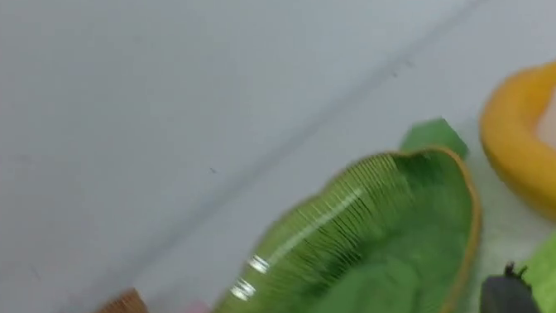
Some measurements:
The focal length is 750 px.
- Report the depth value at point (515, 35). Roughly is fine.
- Along the camera's viewing axis, point (515, 35) is 63 centimetres out.
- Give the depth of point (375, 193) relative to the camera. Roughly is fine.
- The estimated depth of point (375, 193) from the camera is 56 centimetres.
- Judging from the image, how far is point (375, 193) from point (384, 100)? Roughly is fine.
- Taking depth into account, point (375, 193) and point (384, 100) are 19 centimetres apart.
